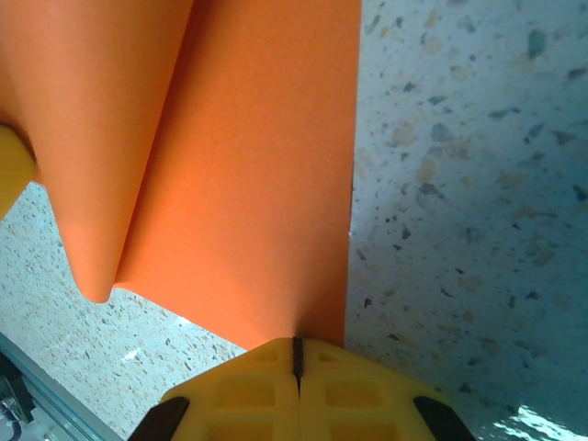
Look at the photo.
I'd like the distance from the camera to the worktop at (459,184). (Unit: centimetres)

5.7cm

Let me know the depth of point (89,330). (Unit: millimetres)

178mm

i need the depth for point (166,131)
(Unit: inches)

3.5in

